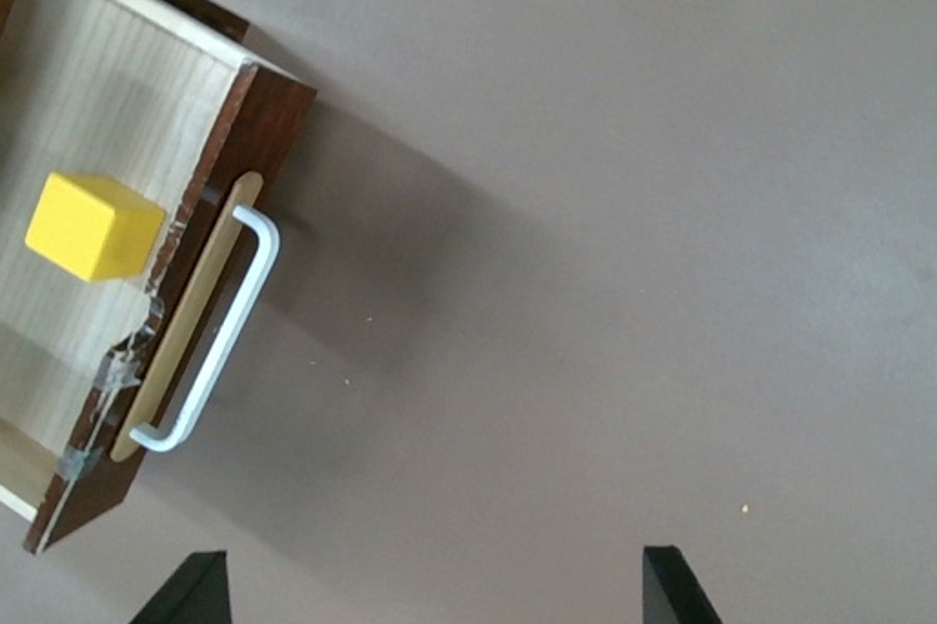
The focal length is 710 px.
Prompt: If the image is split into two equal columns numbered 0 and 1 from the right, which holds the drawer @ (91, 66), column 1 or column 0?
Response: column 1

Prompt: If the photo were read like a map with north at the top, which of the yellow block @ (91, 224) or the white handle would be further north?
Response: the yellow block

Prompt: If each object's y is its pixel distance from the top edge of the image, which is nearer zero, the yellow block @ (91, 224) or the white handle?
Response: the yellow block

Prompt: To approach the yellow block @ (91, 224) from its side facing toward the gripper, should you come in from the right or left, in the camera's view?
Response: right

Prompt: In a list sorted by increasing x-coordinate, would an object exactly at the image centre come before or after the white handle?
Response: after

